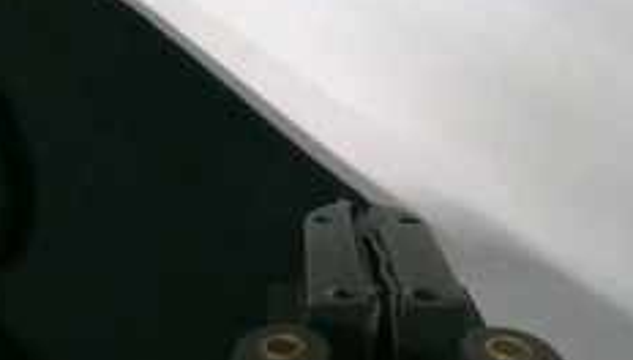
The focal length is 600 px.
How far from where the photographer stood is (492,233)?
116 millimetres

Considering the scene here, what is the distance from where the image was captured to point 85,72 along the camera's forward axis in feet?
0.538

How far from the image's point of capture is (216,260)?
0.428ft

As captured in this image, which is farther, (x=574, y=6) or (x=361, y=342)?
(x=574, y=6)

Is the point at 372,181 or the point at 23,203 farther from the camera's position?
the point at 23,203

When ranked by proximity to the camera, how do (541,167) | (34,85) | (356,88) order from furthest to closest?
(34,85) > (356,88) > (541,167)

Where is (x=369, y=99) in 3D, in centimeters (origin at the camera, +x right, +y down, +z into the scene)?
(1.2, -1.8, 13.6)

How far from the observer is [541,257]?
0.111 meters

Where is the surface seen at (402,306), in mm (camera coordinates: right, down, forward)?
(11, 16, 75)

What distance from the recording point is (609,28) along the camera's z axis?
12.3 cm

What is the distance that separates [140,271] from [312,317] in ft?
0.235

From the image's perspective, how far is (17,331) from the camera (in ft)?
0.462

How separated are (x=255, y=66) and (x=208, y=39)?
0.059 ft

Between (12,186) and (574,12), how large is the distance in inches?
5.59

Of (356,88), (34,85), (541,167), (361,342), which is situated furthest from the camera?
(34,85)

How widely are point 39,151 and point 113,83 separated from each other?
0.089 feet

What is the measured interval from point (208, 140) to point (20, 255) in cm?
5.8

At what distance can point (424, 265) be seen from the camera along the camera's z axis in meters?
0.083

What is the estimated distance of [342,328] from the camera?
0.076 m

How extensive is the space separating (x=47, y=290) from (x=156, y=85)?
0.058 meters

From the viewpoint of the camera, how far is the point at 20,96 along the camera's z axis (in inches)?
6.62

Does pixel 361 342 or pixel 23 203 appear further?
pixel 23 203

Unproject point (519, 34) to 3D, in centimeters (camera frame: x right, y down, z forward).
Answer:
(4.3, -3.1, 13.0)
